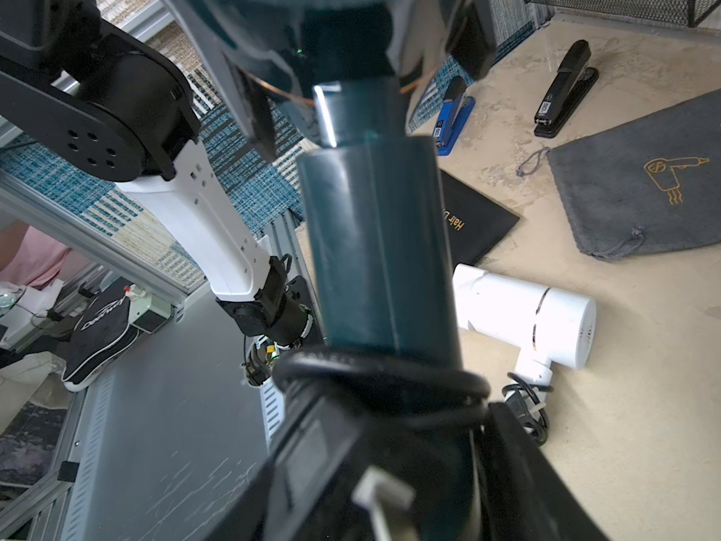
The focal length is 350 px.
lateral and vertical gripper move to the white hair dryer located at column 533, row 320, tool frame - 12.5 cm right / 14.6 cm down.
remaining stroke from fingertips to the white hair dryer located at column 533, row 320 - 21.2 cm.
